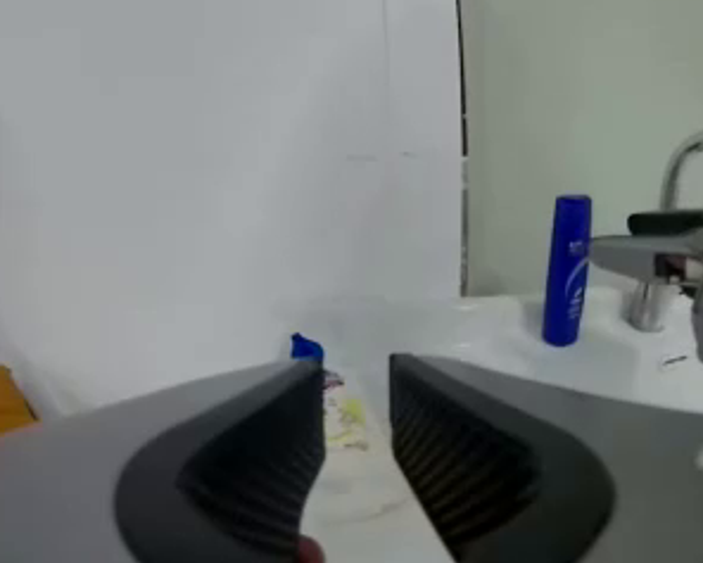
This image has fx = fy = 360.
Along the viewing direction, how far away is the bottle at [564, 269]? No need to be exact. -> About 37 centimetres.
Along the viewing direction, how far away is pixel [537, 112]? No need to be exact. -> About 51 centimetres.
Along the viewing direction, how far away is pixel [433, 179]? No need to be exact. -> About 42 centimetres.
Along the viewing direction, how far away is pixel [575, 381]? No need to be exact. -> About 37 centimetres.
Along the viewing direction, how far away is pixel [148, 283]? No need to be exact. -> About 52 centimetres.
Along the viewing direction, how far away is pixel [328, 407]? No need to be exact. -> About 29 centimetres.
